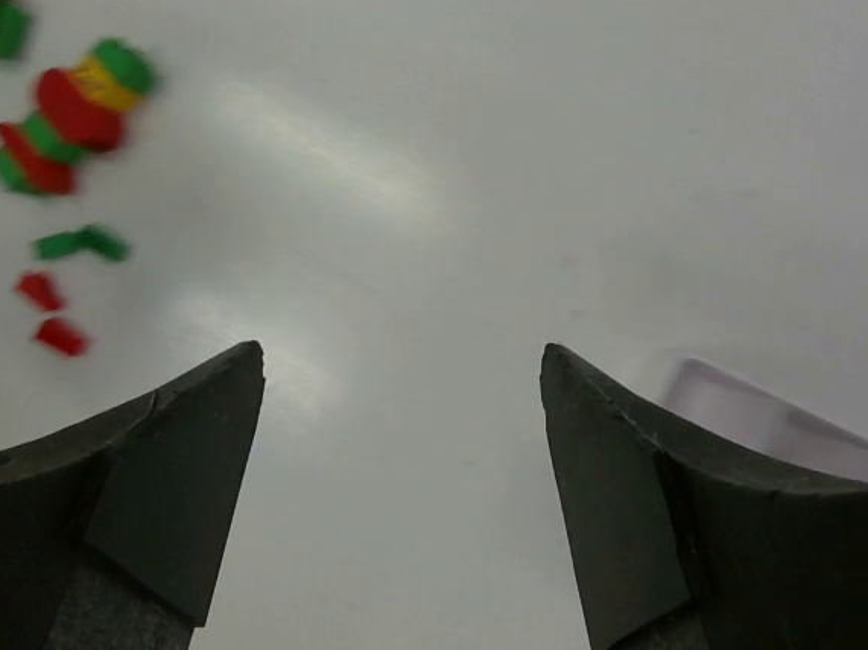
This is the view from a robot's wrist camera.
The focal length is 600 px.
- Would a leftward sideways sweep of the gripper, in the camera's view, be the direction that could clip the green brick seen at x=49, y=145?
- yes
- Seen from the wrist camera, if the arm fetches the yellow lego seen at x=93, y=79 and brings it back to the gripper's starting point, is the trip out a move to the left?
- yes
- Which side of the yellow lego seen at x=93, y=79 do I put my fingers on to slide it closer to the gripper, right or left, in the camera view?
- left
